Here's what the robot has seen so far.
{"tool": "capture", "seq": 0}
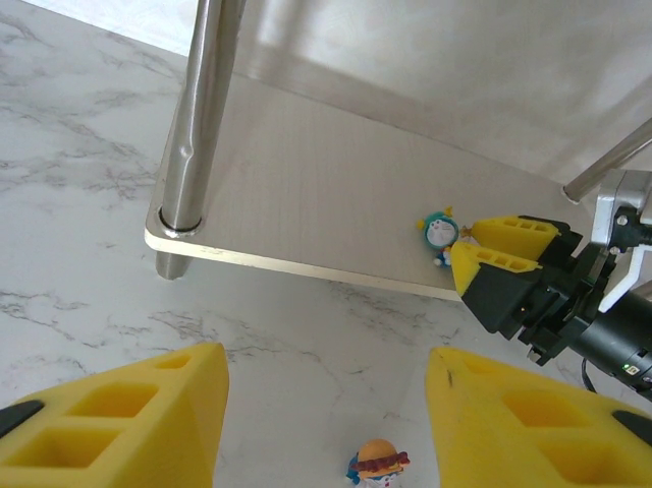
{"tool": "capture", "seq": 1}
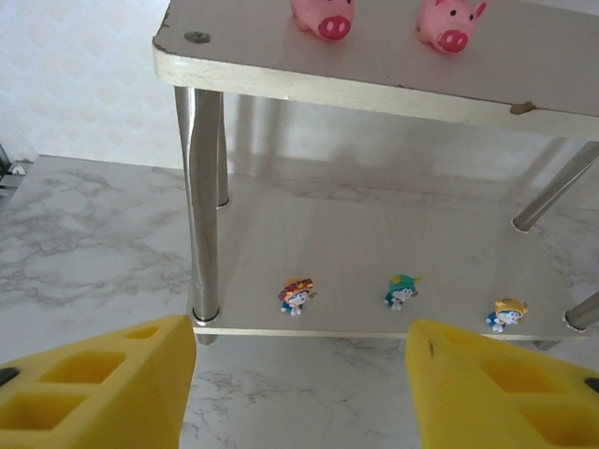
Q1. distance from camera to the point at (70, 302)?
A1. ~42.9 centimeters

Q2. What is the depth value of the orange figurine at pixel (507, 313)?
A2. ~41.3 centimeters

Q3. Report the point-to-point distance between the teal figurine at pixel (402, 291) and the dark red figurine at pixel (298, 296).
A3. ~12.0 centimeters

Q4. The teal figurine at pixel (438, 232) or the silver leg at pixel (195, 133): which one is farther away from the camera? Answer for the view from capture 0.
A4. the teal figurine

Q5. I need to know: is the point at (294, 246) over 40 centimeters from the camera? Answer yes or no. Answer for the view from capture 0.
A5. no

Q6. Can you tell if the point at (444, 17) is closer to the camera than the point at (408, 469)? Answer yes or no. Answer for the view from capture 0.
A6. no

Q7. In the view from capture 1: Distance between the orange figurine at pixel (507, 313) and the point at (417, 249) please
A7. ~13.2 centimeters

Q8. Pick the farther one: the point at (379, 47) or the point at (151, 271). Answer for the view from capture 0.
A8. the point at (379, 47)

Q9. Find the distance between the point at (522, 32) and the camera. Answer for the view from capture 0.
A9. ~46.0 centimeters

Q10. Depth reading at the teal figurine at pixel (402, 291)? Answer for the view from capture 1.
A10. ~40.4 centimeters

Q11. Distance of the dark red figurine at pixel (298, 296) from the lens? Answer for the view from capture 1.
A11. ~37.4 centimeters

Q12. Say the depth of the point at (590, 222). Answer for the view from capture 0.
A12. ~49.7 centimeters

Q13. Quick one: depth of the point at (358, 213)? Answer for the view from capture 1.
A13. ~52.0 centimeters

